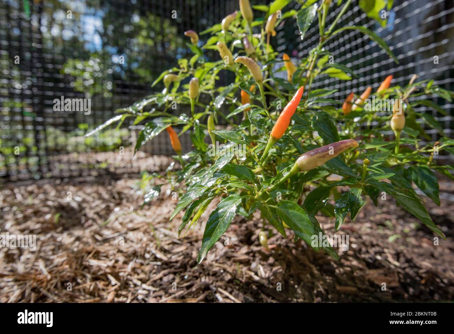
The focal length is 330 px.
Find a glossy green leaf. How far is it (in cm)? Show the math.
Pixel: (219, 223)
Opposite edges: (197, 261), (235, 194)
Apparent size = √((235 − 197)² + (261 − 194)²) = 77 px
Physical size ≈ 5.1 cm
Depth = focal length × physical size / apparent size = 330 × 5.1 / 77 = 21.9 cm
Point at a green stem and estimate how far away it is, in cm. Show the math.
Pixel: (282, 179)
Opposite edges: (258, 195), (299, 167)
Apparent size = √((299 − 258)² + (195 − 167)²) = 50 px
Physical size ≈ 3.5 cm
Depth = focal length × physical size / apparent size = 330 × 3.5 / 50 = 23.1 cm
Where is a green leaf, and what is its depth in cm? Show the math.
Pixel: (411, 205)
Opposite edges: (375, 181), (445, 236)
Apparent size = √((445 − 375)² + (236 − 181)²) = 89 px
Physical size ≈ 6.1 cm
Depth = focal length × physical size / apparent size = 330 × 6.1 / 89 = 22.6 cm
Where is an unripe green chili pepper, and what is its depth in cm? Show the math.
Pixel: (316, 159)
Opposite edges: (258, 193), (353, 139)
Apparent size = √((353 − 258)² + (193 − 139)²) = 109 px
Physical size ≈ 7.4 cm
Depth = focal length × physical size / apparent size = 330 × 7.4 / 109 = 22.4 cm
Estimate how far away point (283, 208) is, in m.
0.214
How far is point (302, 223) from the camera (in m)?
0.207
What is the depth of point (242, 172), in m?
0.240
